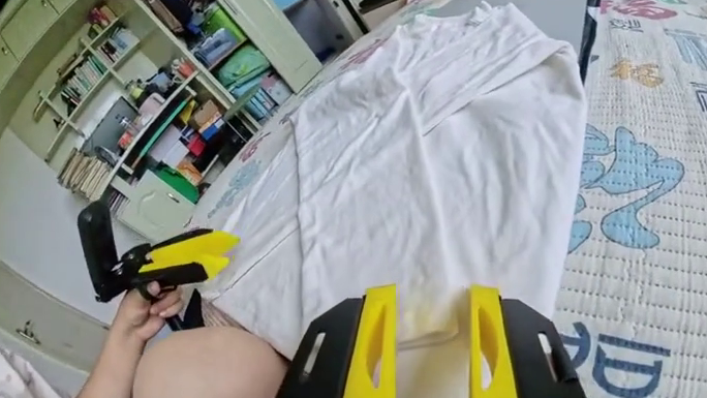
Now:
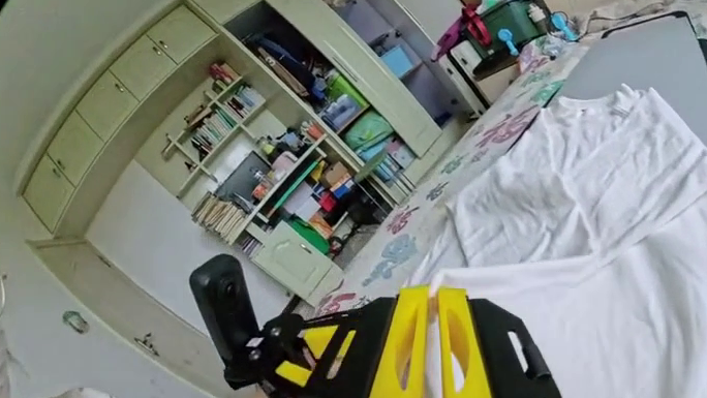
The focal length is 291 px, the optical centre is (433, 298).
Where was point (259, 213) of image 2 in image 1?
[124, 164]
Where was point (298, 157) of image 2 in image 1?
[165, 98]
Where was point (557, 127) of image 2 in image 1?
[411, 41]
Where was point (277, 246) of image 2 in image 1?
[143, 199]
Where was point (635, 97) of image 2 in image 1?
[492, 11]
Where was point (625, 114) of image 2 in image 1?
[478, 23]
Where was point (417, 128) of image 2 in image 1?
[296, 63]
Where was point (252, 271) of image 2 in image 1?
[118, 227]
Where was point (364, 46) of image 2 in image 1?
out of view
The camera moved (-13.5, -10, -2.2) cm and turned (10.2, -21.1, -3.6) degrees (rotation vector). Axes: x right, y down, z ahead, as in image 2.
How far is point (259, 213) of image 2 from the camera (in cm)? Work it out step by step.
Same point in image 1: (124, 164)
Lens distortion: too large to triangulate
Depth by eye ≈ 277.5 cm
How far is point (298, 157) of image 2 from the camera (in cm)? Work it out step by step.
Same point in image 1: (165, 98)
Lens distortion: too large to triangulate
Depth by eye ≈ 282.5 cm
